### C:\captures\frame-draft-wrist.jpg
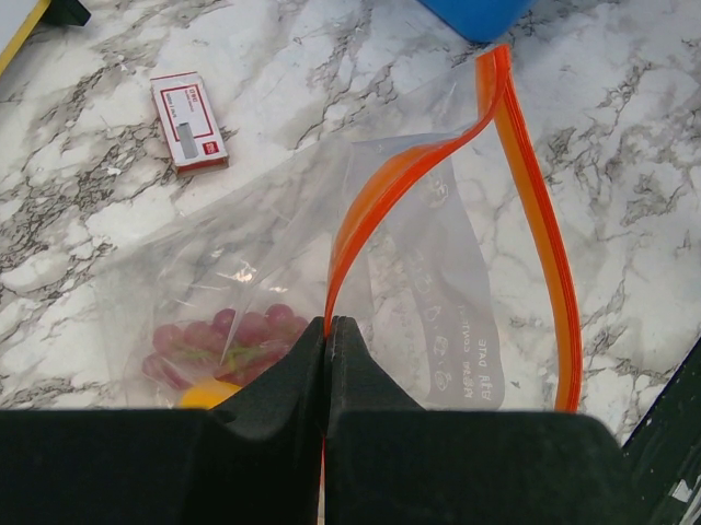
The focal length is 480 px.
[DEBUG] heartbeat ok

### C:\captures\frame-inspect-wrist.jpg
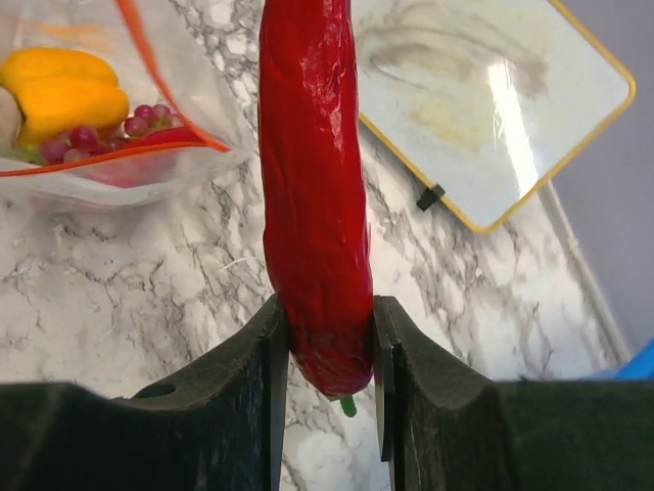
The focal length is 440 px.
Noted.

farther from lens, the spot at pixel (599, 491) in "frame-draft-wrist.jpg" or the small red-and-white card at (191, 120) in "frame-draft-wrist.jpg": the small red-and-white card at (191, 120) in "frame-draft-wrist.jpg"
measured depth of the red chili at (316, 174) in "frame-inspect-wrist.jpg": 4.3 inches
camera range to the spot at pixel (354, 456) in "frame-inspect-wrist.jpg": 14.1 inches
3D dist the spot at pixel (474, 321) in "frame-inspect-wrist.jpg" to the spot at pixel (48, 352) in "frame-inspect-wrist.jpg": 14.6 inches
